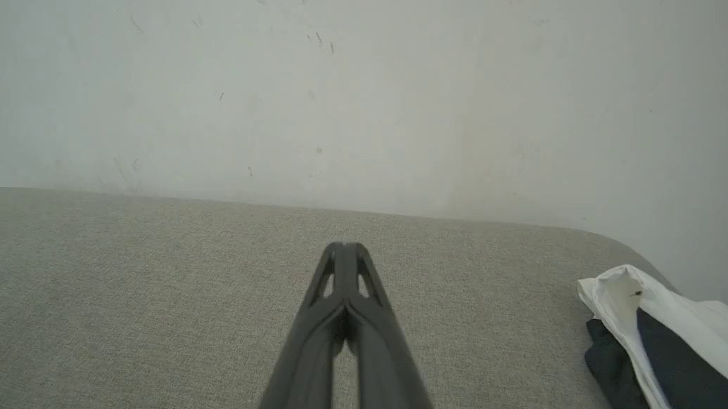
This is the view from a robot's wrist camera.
Q: Range to the garment @ (x=679, y=356) in centimetres? A rough figure will do. Don't use digits.
A: twenty-two centimetres
Q: Please tell me the depth of the surface at (x=576, y=388) as seen from the camera. Answer in centimetres. A rough figure will do. Don't use digits.
A: twenty-four centimetres
Q: the surface at (x=213, y=358) vs the surface at (x=403, y=39), which is further away
A: the surface at (x=403, y=39)
Q: Which of the surface at (x=236, y=13) and the surface at (x=167, y=395) is the camera farther from?
A: the surface at (x=236, y=13)
Q: Is distance camera to the surface at (x=491, y=298) smaller than 10 centimetres? Answer yes or no.
A: no
Q: Can you tell if the surface at (x=316, y=380) is more than 9 centimetres away from the camera? Answer yes or no.
A: no
Q: How far is it from the surface at (x=403, y=39) over to the garment @ (x=679, y=356) in centimetres? A rough figure will do. Don't use digits.
A: forty-two centimetres
